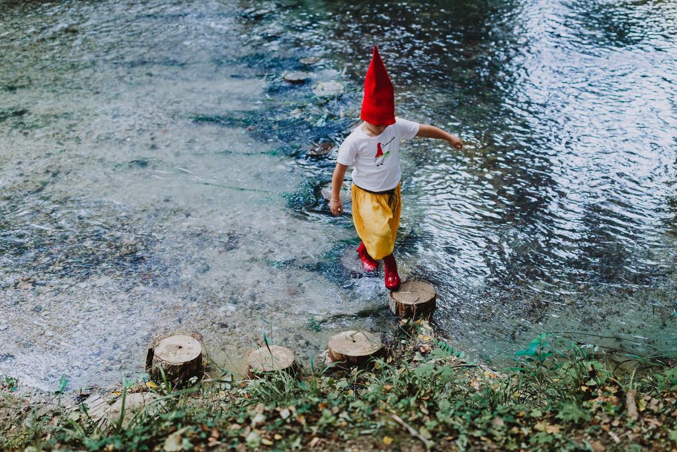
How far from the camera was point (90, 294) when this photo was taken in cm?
368

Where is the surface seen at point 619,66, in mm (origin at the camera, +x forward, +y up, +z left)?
(6762, 2048, -3616)

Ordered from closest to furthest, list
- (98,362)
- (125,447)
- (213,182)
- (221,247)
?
(125,447) < (98,362) < (221,247) < (213,182)

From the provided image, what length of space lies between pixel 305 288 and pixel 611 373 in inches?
78.1

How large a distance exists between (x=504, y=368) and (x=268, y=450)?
4.95 ft

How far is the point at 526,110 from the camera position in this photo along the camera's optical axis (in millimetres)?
6004

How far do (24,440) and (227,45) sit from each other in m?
6.57

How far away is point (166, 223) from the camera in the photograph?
4391 millimetres

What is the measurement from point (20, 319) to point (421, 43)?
639 centimetres

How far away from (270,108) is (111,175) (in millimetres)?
2029

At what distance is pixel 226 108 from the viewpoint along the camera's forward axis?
6.18 metres

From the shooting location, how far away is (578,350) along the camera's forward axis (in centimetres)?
305

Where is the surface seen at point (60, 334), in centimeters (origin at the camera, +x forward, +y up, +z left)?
(335, -69, 177)

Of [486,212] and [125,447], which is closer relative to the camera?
[125,447]

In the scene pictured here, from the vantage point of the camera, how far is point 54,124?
227 inches

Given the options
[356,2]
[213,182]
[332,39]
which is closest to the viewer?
[213,182]

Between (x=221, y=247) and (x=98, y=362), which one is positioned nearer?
(x=98, y=362)

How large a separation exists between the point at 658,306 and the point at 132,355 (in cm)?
342

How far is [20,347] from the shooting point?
327 cm

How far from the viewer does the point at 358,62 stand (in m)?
7.27

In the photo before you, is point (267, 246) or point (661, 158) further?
point (661, 158)

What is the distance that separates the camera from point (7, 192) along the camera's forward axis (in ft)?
15.3

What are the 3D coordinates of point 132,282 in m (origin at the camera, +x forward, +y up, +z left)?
(3.79, -0.41, 1.49)
